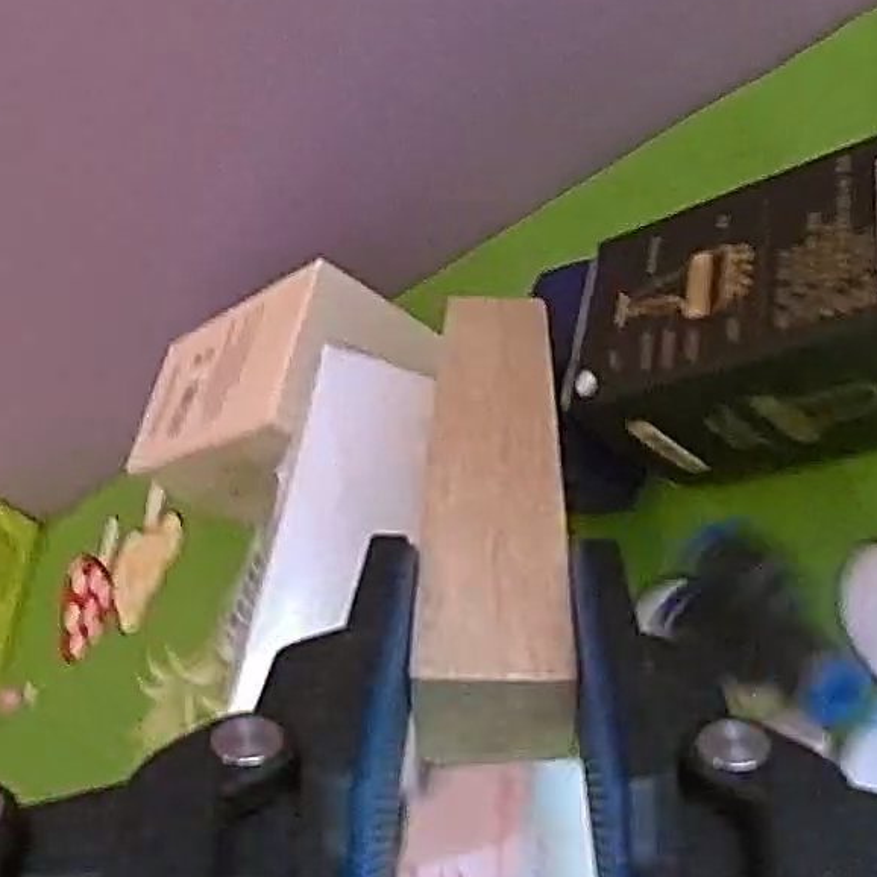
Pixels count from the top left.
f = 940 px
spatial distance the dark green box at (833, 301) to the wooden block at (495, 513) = 61 millimeters
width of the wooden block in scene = 20 millimeters
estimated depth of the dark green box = 139 millimeters
